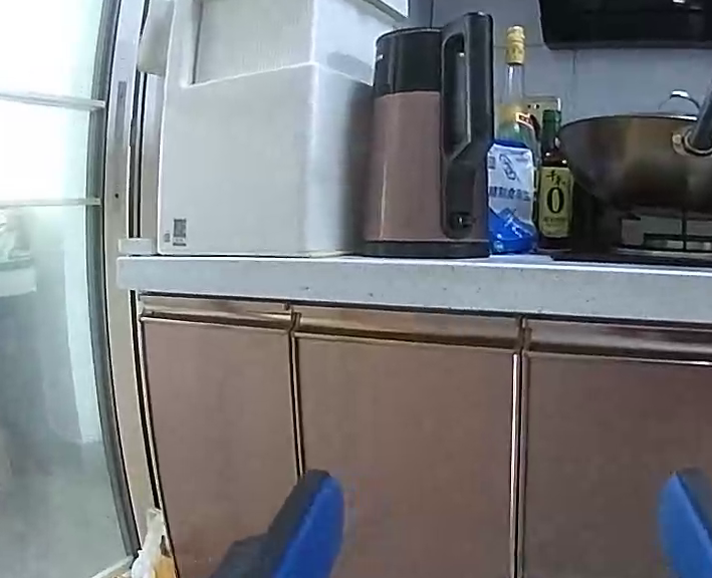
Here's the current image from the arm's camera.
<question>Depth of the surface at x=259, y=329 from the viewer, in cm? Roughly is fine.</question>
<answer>71</answer>
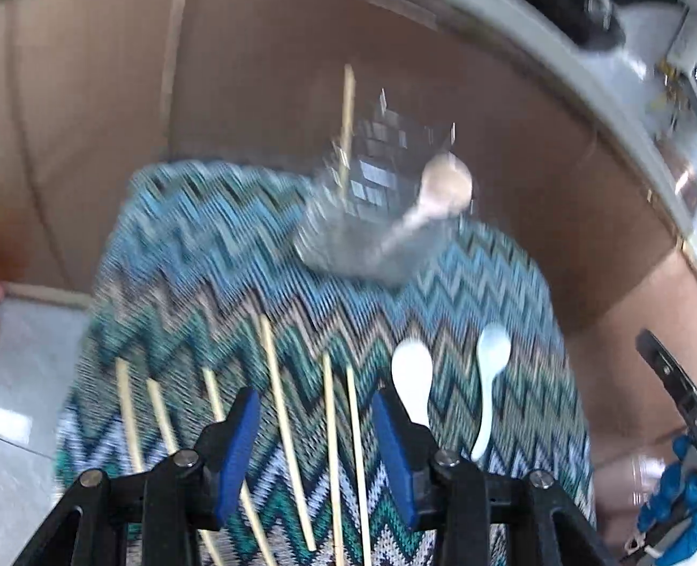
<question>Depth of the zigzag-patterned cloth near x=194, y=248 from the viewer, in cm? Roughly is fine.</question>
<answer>29</answer>
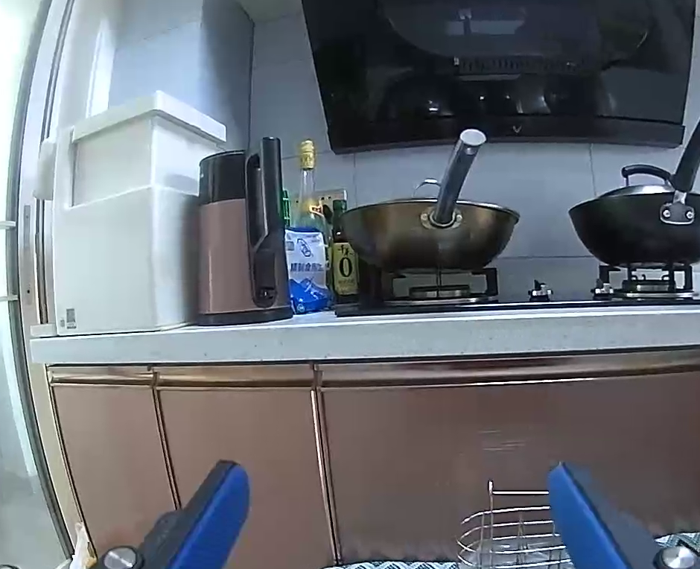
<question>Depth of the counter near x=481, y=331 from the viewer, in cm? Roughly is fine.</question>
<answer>52</answer>
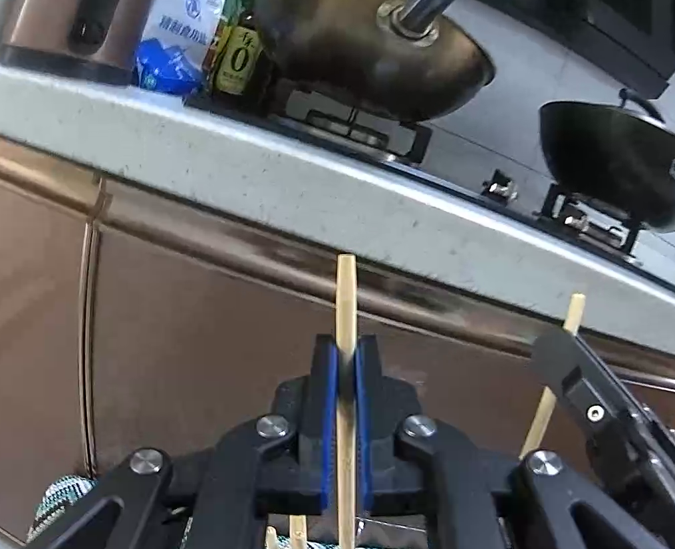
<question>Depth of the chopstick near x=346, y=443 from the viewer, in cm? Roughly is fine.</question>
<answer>12</answer>
